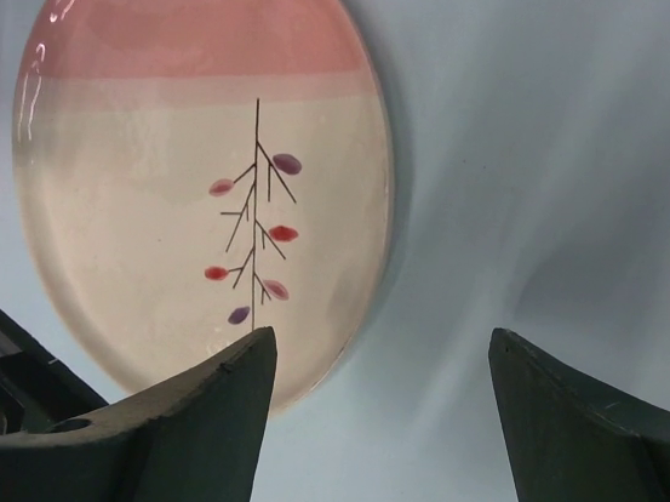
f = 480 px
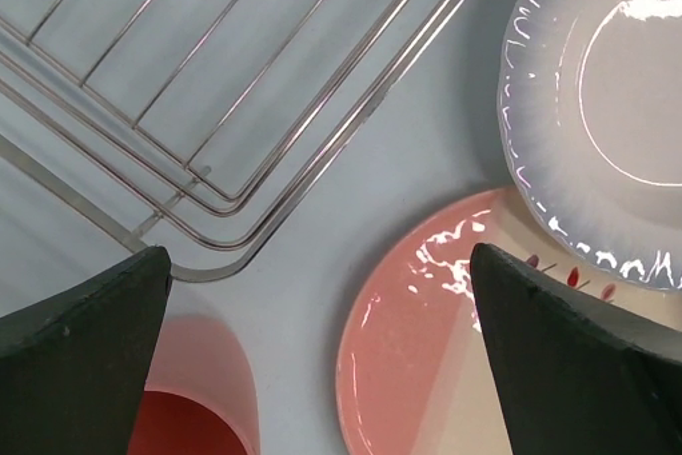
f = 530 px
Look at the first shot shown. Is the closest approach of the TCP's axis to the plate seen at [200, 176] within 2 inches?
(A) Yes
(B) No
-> (B) No
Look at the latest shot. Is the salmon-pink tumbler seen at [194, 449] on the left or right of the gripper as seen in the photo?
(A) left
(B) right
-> (A) left
